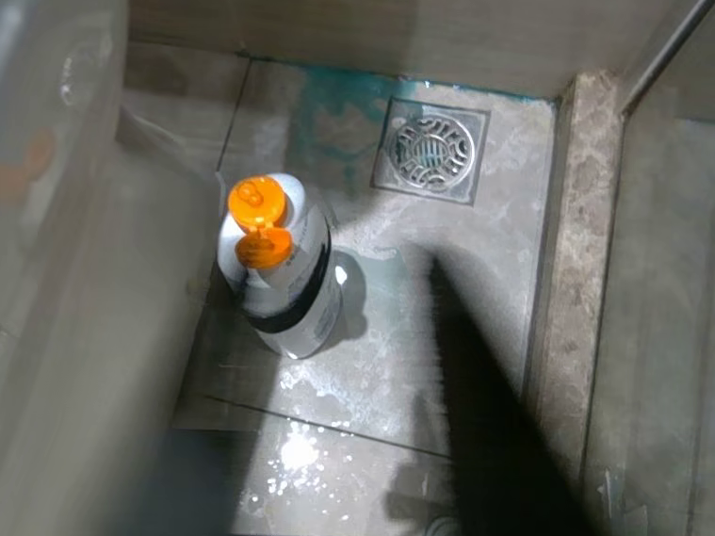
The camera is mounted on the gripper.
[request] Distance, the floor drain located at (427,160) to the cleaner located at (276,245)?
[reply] approx 33.1 centimetres
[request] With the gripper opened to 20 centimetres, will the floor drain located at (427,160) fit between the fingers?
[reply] Yes
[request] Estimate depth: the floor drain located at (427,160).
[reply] 60.2 centimetres or so.
